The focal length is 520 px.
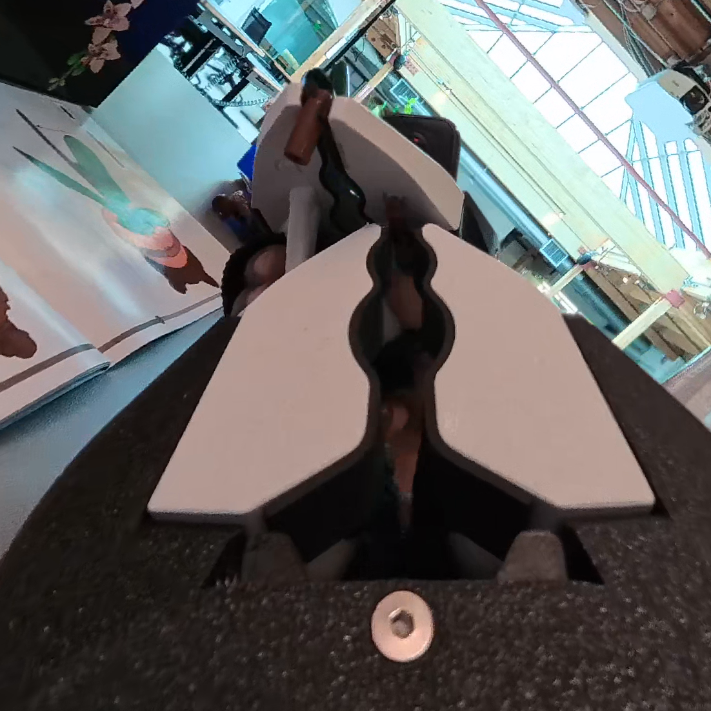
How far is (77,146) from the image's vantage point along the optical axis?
0.302 meters

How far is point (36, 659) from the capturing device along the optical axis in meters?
0.061

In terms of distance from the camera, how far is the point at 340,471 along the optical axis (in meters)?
0.072

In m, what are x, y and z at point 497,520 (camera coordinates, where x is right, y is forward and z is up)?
(0.019, 0.072, -0.021)

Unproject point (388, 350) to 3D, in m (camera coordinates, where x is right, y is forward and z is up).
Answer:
(0.011, 0.159, 0.003)

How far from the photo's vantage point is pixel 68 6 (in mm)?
274

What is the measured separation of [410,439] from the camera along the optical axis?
18.7cm

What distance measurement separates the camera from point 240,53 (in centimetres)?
366.0

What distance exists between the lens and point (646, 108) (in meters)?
3.521

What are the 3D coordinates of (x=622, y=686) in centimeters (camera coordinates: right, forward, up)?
(2.4, 4.9, -2.8)

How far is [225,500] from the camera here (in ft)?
0.233

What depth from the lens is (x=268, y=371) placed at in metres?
0.087
